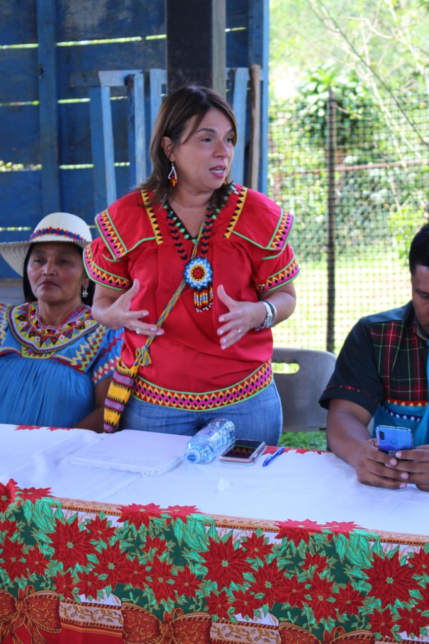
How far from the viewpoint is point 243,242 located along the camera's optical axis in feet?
7.13

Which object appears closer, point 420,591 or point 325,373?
point 420,591

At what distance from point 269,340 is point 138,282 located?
484 mm

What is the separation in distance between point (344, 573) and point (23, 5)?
4071mm

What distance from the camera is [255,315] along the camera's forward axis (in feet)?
6.59

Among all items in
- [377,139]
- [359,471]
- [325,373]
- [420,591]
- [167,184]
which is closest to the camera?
[420,591]

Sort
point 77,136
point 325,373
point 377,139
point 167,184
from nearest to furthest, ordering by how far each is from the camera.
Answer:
point 167,184 → point 325,373 → point 77,136 → point 377,139

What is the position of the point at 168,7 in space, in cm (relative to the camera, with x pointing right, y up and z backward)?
(-19, 131, -280)

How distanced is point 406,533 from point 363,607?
17 cm

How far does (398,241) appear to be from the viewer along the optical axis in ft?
23.6

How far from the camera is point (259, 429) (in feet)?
7.20

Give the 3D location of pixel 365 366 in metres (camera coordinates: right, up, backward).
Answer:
(0.47, -0.14, -2.06)

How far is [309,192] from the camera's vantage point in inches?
292

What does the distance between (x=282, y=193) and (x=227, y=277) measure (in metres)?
5.78

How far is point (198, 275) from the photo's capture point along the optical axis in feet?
6.94

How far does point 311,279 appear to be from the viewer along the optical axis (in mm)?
8758

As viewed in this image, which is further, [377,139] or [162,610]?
[377,139]

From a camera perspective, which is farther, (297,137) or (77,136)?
(297,137)

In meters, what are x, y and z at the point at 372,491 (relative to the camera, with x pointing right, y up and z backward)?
(0.38, -0.41, -1.62)

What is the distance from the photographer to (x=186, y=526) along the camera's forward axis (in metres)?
1.44

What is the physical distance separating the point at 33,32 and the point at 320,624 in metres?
4.00

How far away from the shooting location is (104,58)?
13.6 ft

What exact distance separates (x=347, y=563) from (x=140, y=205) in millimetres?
1351
